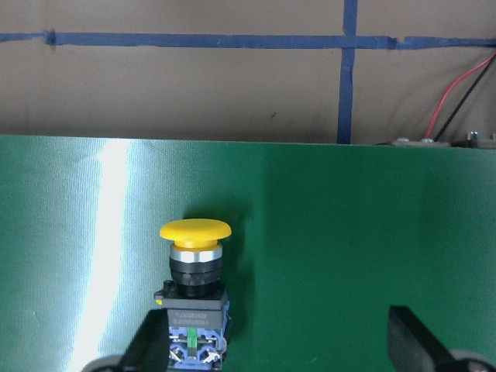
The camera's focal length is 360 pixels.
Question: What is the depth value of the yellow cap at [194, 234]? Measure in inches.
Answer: 7.6

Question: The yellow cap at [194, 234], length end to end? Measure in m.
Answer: 0.039

